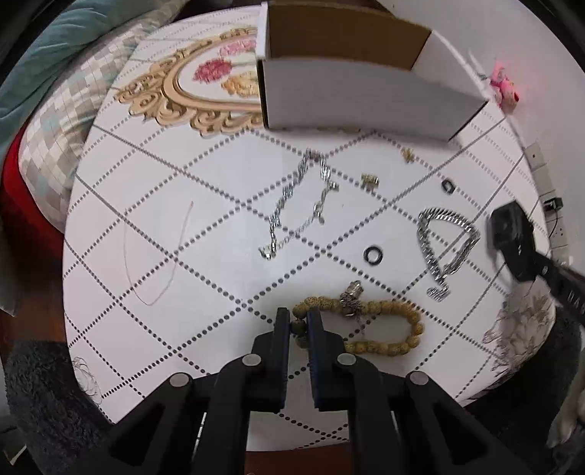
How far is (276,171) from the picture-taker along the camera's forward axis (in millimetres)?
167

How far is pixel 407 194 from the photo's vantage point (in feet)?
0.55

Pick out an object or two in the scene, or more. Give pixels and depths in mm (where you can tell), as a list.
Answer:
- yellow bead bracelet (389, 329)
- small metal charm (350, 294): 149 mm
- counter (148, 269): 148 mm

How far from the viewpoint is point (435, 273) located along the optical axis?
0.15m

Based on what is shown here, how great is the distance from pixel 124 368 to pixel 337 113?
0.26 m

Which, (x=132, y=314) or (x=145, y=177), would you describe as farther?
(x=145, y=177)

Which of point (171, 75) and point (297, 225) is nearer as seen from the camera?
point (297, 225)

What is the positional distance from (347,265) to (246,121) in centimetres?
14.1

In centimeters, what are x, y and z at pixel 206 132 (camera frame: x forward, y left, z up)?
(17.5, 7.2, 8.9)

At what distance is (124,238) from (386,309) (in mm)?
203

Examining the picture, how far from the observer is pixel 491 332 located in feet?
0.47

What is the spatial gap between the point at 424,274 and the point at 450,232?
0.05 metres

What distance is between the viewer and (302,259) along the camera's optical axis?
15.3 cm

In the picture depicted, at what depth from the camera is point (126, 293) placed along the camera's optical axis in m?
0.14

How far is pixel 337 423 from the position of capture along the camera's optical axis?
4.96 inches

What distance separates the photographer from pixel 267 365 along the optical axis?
0.234 ft

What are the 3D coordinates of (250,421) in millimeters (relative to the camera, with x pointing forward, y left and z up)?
(126, 30, -129)

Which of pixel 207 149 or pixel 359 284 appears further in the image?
pixel 207 149
